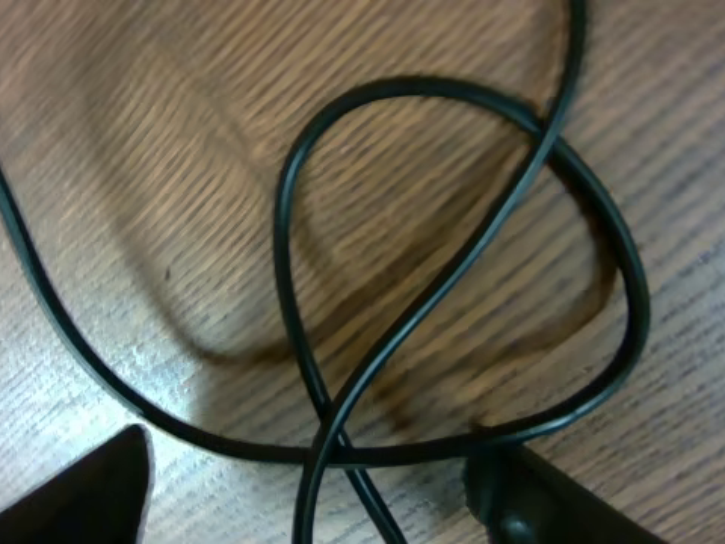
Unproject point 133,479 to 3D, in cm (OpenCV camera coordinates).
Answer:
(-4.0, 3.6, 8.2)

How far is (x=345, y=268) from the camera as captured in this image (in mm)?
99

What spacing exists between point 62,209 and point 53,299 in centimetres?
2.0

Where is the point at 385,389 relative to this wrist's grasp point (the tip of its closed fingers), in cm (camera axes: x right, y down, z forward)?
(1.3, -1.1, 0.7)

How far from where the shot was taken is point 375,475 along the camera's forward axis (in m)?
0.103

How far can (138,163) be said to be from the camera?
0.100 metres

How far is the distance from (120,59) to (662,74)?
0.341 feet

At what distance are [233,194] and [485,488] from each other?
0.075 m

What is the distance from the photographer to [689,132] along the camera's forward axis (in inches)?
3.59

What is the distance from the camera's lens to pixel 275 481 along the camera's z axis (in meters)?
0.106

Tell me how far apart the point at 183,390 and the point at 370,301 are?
46mm

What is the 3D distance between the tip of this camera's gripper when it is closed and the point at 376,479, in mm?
17

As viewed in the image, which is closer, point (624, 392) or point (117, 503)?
point (117, 503)

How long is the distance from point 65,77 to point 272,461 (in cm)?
9.3

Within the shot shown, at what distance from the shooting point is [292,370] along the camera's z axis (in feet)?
0.336

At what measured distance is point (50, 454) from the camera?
110 millimetres

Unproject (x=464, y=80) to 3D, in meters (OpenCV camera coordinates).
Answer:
(0.019, -0.035, 0.093)

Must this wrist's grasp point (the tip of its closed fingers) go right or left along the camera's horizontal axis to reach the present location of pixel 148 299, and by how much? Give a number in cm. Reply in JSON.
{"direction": "left", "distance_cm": 3.8}

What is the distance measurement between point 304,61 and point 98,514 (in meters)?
0.086

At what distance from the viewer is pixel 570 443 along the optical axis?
99 mm

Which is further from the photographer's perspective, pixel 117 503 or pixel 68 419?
pixel 68 419

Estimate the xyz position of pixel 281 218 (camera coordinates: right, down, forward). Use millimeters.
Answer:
(-16, -11, 97)

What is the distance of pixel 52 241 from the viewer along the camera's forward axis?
10.3cm
